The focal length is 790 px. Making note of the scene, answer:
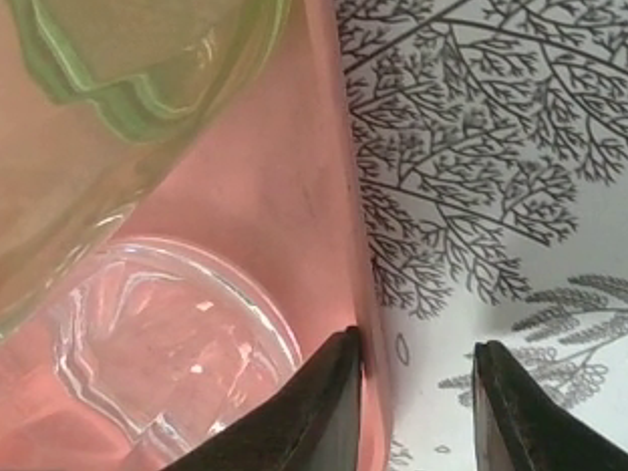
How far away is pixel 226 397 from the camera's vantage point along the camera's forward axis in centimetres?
18.2

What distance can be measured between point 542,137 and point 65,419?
0.133m

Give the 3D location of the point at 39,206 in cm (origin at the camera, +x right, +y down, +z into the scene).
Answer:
(-5.7, -0.6, 17.6)

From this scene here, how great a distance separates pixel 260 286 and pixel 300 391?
0.056 m

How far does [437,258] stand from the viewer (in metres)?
0.150

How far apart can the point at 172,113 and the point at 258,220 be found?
26 mm

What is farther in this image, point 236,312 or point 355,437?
point 236,312

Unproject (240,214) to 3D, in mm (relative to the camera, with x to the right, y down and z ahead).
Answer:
(-14, -4, 161)

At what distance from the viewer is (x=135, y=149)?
161 millimetres

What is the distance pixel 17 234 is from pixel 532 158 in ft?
0.371

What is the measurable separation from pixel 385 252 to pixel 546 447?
0.070 m

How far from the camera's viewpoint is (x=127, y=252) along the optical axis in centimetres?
17.6

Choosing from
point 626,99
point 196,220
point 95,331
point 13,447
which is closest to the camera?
point 626,99

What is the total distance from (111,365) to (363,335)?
6.3 cm

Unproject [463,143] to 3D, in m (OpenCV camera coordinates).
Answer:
(0.026, -0.016, 0.138)

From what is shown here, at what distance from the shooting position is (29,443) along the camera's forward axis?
0.206 m

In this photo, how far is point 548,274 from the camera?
0.143 metres

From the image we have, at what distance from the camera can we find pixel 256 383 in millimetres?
177

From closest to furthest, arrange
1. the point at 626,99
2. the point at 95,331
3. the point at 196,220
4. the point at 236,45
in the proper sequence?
1. the point at 626,99
2. the point at 236,45
3. the point at 196,220
4. the point at 95,331

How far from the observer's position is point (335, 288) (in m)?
0.161

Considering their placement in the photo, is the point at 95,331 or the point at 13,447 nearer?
the point at 95,331

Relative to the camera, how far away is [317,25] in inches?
5.40

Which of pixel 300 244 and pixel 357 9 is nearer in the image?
pixel 357 9
